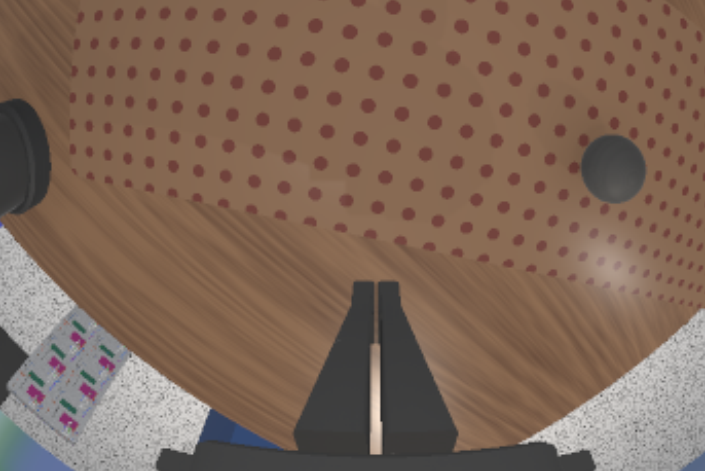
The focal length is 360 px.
sideways alignment to the ball at (613, 169): 12.3 cm to the right
tool tip to the ball at (613, 169) along axis: 5.4 cm
EE-frame delta to point (508, 303): 9.1 cm to the right, 7.3 cm down, 8.8 cm forward
gripper translation to point (284, 186): 5.2 cm to the left, 1.1 cm up, 8.8 cm forward
